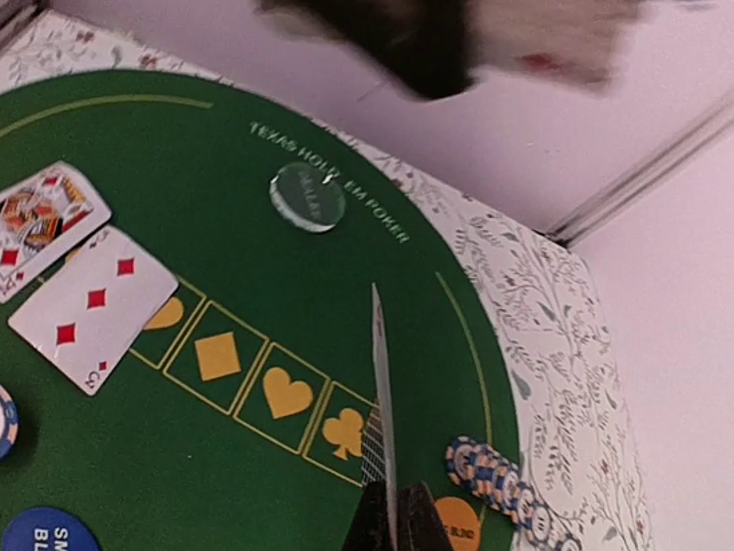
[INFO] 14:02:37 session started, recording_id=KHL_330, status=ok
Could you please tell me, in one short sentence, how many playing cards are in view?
There are two playing cards in view.

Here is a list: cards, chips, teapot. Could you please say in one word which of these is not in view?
Teapot

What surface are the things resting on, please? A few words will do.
A green poker mat

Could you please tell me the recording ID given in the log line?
The recording ID is KHL_330

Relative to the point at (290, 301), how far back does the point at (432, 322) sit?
0.063 m

